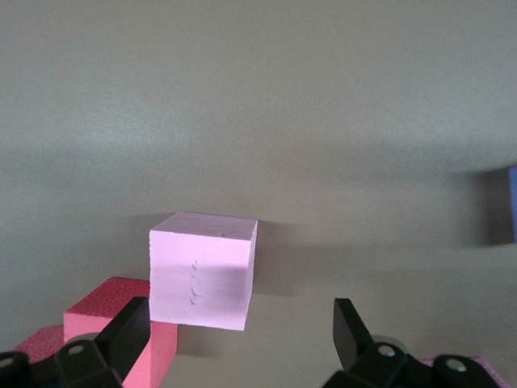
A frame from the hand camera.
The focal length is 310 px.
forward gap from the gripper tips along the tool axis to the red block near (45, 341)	0.079 metres.
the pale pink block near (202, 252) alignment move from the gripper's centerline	Left 0.026 metres, up 0.026 metres.
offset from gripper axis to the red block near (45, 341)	Left 0.162 metres, down 0.060 metres.
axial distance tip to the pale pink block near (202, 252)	0.030 metres.
